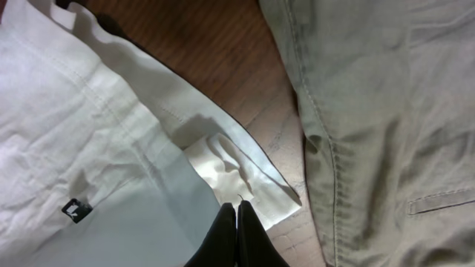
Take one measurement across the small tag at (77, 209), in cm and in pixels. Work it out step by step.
Actual span ~ 1.7 cm
Edges: (69, 201), (84, 217)
Span in the image = sqrt((84 - 69)**2 + (217 - 201)**2) = 22 px
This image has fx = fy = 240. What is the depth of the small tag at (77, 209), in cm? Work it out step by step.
Depth = focal length * actual span / span in the image = 240 * 1.7 / 22 = 18.5 cm
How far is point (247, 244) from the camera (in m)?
0.062
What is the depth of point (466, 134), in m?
0.148
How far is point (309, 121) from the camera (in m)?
0.142
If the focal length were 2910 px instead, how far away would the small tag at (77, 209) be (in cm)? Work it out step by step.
Depth = focal length * actual span / span in the image = 2910 * 1.7 / 22 = 224.9 cm
